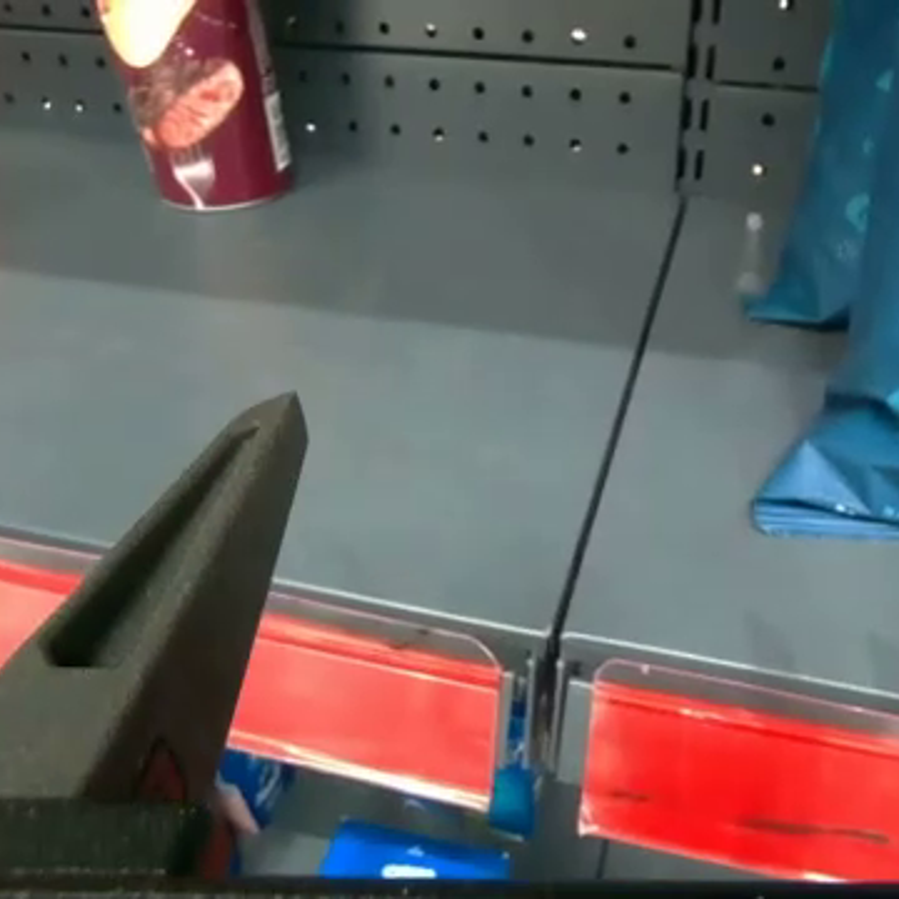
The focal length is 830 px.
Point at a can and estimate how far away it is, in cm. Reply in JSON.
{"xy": [188, 46], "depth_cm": 34.7}
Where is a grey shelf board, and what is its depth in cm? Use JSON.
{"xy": [33, 325], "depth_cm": 31.4}
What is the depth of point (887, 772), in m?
0.188
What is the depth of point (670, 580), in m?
0.219
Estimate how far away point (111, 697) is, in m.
0.072
